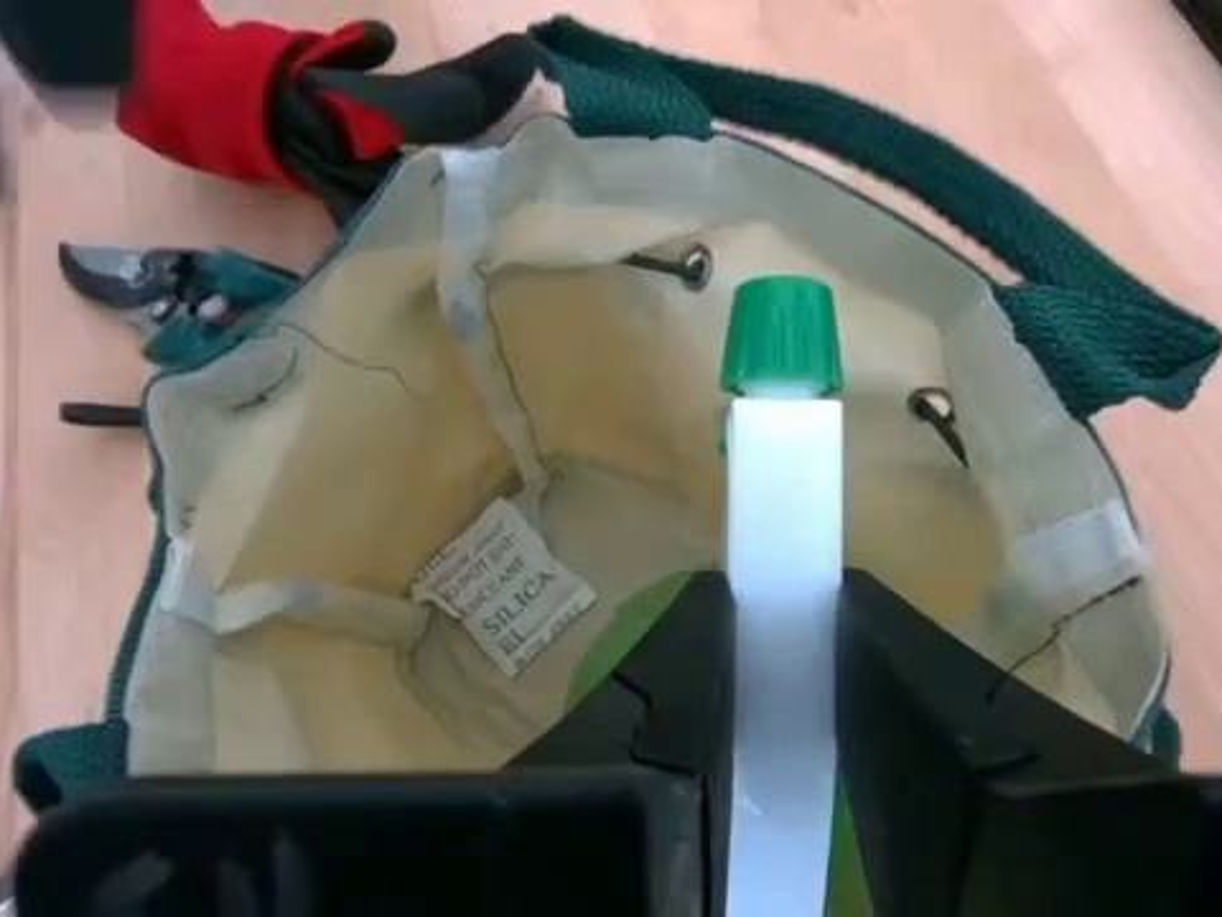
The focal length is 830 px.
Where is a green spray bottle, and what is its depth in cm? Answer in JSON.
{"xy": [782, 485], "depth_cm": 9.9}
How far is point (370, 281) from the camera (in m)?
0.169
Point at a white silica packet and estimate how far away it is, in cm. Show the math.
Pixel: (502, 592)
Edges: (453, 538), (549, 644)
Size in pixels = √((549 - 453)² + (644 - 538)²) = 143 px
Physical size ≈ 4.0 cm
Distance from the camera = focal length · physical size / size in pixels = 830 · 4.0 / 143 = 23.2 cm
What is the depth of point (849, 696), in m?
0.089
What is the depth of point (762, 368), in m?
0.101
